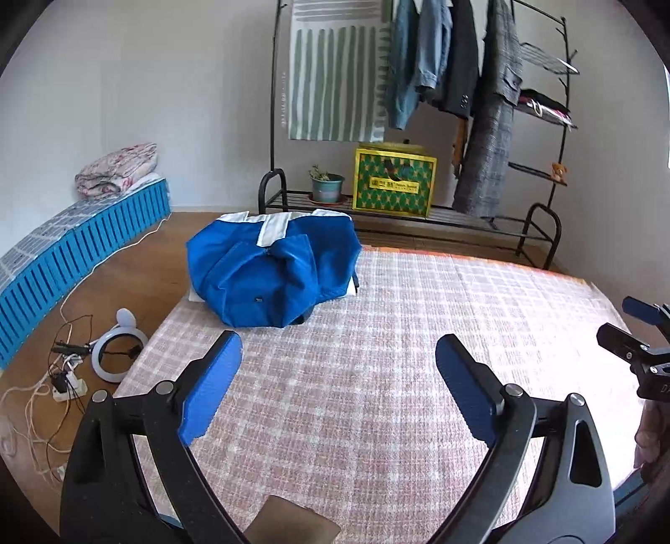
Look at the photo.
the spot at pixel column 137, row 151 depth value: 1.4 meters
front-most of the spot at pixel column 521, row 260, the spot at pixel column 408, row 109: the spot at pixel column 408, row 109
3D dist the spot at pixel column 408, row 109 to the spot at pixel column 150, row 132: 1.8 meters
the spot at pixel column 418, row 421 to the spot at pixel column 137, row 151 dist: 2.2 meters
